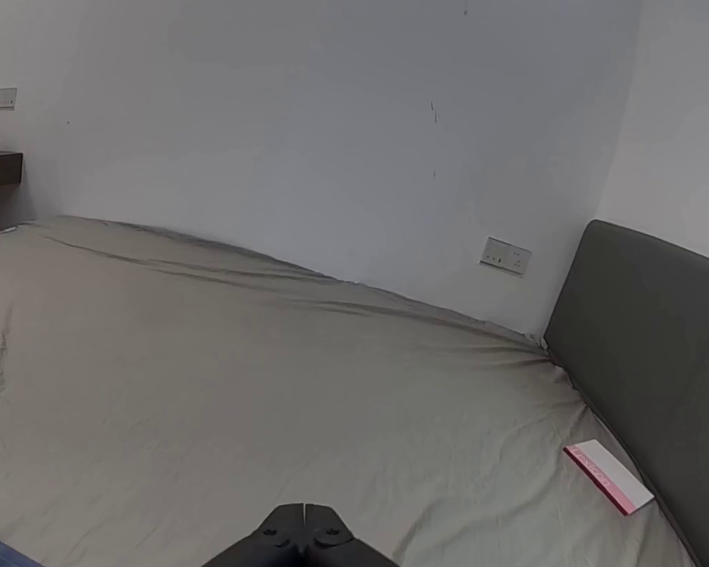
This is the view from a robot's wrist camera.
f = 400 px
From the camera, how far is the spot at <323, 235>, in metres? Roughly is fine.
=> 1.42 metres
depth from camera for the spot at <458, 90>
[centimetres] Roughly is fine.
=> 127 centimetres
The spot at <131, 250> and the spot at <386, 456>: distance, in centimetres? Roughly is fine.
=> 102 centimetres
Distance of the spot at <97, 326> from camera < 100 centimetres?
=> yes
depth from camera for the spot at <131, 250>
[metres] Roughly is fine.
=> 1.15 metres
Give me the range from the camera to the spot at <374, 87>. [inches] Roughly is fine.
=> 50 inches
